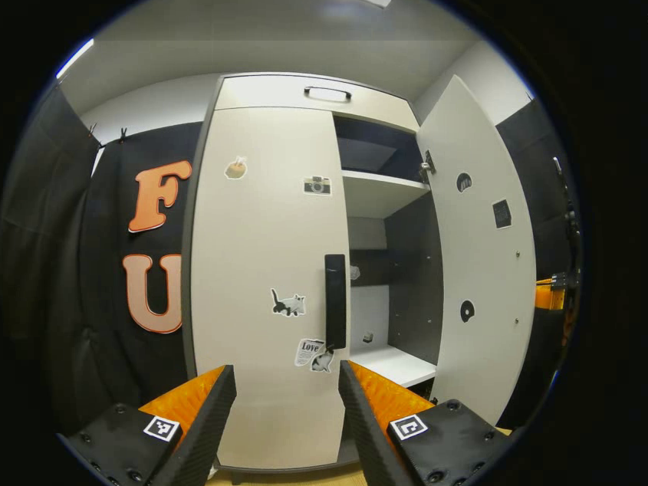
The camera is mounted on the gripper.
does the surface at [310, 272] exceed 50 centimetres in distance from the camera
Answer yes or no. no
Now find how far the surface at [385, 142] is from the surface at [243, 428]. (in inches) 32.3 inches
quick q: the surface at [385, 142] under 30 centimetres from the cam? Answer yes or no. no
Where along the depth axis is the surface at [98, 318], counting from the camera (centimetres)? 69.5 centimetres
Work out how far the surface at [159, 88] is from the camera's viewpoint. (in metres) 1.181 metres
